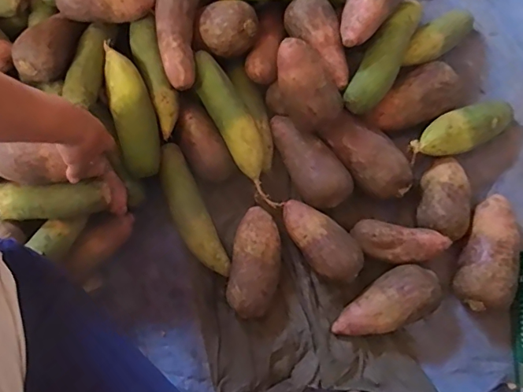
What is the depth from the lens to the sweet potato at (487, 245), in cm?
69.0
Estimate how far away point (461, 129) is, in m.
0.713
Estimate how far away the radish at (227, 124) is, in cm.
73.2
